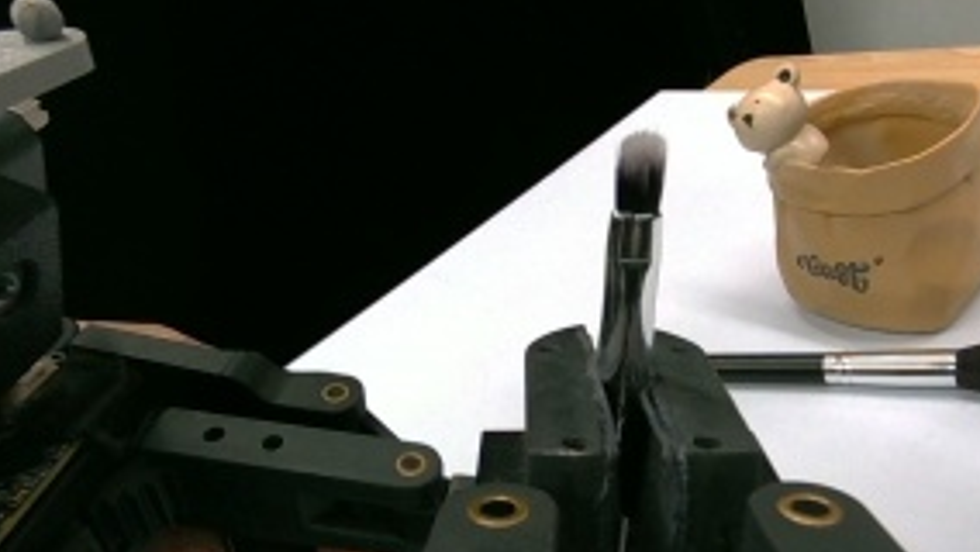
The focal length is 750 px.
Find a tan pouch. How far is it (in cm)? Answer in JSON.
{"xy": [888, 222], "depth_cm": 26.2}
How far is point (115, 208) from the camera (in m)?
0.879
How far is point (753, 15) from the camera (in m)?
1.367
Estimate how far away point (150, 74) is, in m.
0.862
